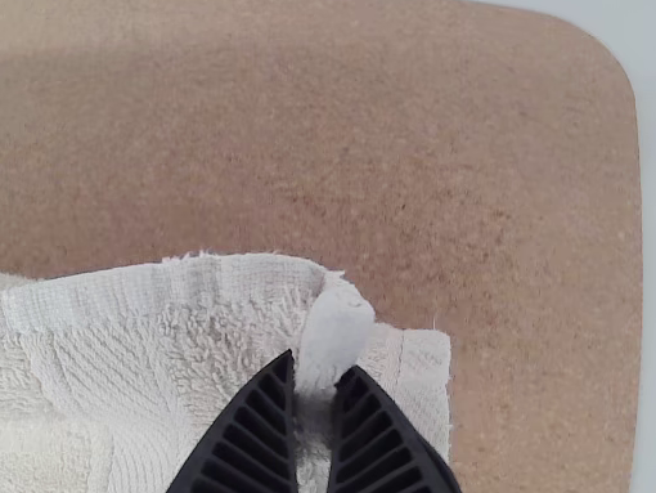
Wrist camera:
Query: distance camera the spot at pixel (455,58)
Answer in inches.
Result: 10.9
Query: The spot at pixel (116,81) — depth, in inches?
Result: 11.0
Query: If I'm looking through this camera, how far away is the spot at pixel (86,25), in inches?
Result: 11.5
Query: Quick one: depth of the spot at pixel (326,201), in inches?
Result: 10.0
Query: Let me know the depth of the spot at pixel (593,148). Answer in inches.
Result: 10.3
Query: At what distance from the camera does the spot at pixel (8,189) appear, in inches?
Result: 10.3
Query: Can you tell how far the spot at pixel (560,131) is from the camera, in inches?
Result: 10.4
